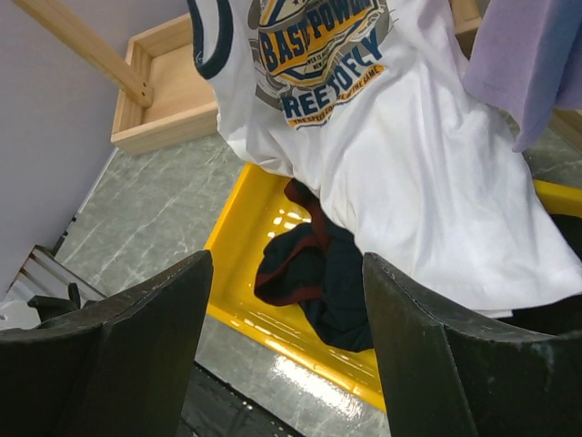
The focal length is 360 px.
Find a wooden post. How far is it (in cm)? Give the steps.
Position in the image: (136, 84)
Opposite edges: (79, 55), (96, 34)
Size in the image = √((96 − 79)² + (55 − 34)²) = 27 px
Actual size ≈ 4.3 cm
Depth = focal length × actual size / size in the image = 360 × 4.3 / 27 = 57.3 cm
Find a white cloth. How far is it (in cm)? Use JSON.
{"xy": [342, 97], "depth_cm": 39.0}
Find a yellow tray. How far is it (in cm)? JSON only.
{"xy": [257, 213], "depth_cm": 48.1}
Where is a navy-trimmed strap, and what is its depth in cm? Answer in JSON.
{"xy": [209, 68], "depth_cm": 33.4}
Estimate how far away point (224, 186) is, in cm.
53.9
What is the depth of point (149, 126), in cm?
56.7
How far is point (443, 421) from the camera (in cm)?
7.1
